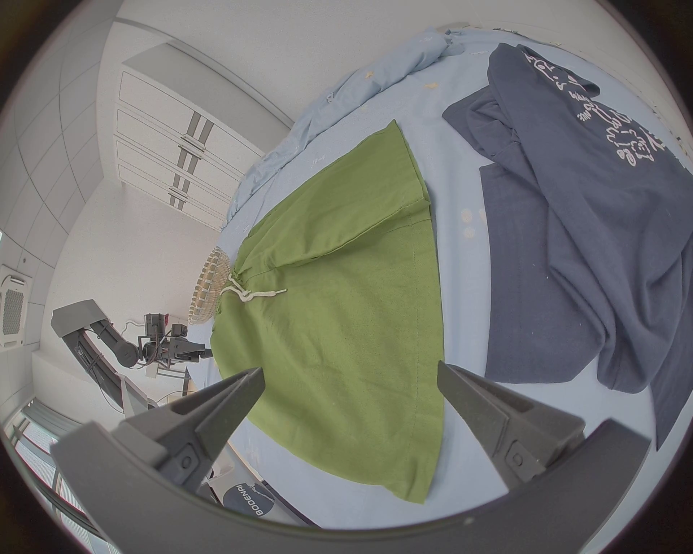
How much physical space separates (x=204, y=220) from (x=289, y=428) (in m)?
2.649

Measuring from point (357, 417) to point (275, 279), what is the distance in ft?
0.766

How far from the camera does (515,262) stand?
108 mm

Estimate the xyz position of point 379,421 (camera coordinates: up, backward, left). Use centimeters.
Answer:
(-11.7, -12.8, -2.8)

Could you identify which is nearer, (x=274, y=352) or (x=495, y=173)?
(x=495, y=173)

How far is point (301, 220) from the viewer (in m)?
0.262

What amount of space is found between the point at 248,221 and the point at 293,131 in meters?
0.434

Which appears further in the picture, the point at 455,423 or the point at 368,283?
the point at 368,283

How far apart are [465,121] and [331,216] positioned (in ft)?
0.755

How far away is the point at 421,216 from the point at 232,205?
1223 millimetres

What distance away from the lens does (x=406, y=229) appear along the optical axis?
6.83 inches

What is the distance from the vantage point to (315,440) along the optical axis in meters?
0.143

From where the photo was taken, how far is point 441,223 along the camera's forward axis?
162mm

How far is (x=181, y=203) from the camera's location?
1.658m

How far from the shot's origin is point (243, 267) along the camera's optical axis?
357 millimetres

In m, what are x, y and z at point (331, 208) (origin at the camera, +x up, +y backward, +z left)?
(0.098, -0.256, 0.021)

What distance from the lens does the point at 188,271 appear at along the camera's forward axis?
2.242 meters

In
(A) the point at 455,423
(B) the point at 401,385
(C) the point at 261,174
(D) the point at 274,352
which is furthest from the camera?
(C) the point at 261,174

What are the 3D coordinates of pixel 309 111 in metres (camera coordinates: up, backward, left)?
(0.702, -0.621, 0.155)

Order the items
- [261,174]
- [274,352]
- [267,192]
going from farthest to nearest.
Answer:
[261,174]
[267,192]
[274,352]

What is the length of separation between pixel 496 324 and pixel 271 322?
0.867ft

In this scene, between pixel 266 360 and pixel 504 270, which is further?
pixel 266 360

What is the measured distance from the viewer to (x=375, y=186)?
222 millimetres
